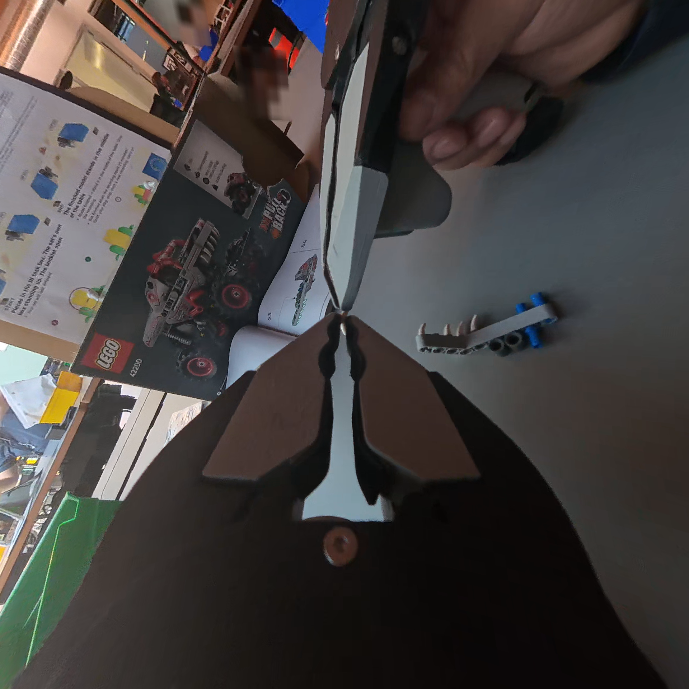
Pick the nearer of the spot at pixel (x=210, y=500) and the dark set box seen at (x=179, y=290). spot at pixel (x=210, y=500)
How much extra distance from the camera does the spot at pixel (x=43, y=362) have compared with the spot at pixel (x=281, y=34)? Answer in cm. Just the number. 134.2
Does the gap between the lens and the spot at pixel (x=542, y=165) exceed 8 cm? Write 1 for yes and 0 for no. 1
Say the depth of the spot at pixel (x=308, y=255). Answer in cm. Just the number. 31.8
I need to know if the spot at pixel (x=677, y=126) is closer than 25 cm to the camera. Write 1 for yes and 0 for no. 1
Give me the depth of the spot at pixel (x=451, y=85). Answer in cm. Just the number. 11.9
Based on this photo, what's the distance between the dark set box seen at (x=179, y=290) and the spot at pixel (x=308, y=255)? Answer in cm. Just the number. 13.6
